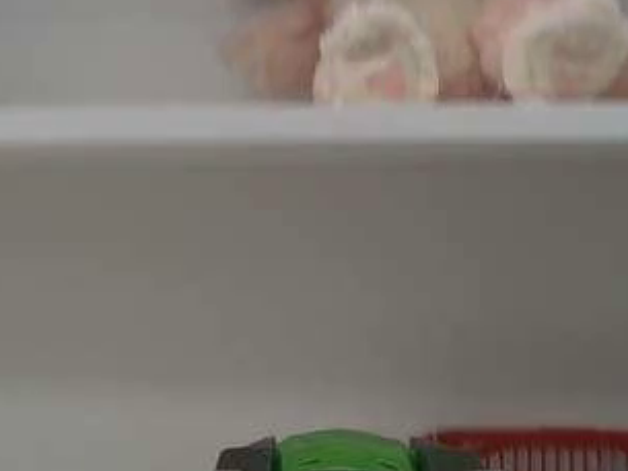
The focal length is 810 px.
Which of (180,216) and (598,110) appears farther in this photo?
(180,216)

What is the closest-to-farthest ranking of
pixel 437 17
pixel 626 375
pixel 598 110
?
pixel 598 110 < pixel 437 17 < pixel 626 375

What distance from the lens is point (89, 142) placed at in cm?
42.9

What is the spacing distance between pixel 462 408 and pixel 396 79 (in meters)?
0.309

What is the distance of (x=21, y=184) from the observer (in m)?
0.668

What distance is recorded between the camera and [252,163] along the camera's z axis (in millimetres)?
583

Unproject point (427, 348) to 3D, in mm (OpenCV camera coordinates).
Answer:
(92, 93, 652)

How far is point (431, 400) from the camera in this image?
0.653 m

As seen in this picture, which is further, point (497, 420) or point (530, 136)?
point (497, 420)

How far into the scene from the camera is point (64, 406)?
674 mm

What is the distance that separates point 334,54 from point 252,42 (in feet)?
0.402

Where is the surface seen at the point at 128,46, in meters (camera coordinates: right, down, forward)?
(-0.150, -0.153, 0.659)

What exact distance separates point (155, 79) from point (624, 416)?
0.468 meters

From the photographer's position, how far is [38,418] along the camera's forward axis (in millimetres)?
677

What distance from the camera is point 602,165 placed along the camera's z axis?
2.074 ft

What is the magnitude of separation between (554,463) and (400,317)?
0.170 metres

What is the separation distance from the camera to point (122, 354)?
669 mm

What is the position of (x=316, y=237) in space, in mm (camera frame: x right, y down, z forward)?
(2, 3, 654)

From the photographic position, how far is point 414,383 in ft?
2.144

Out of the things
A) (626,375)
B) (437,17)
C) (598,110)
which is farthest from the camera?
(626,375)

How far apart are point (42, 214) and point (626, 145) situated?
18.15 inches

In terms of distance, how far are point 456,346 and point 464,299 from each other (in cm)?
3.9

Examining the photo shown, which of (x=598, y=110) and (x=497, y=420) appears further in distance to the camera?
(x=497, y=420)
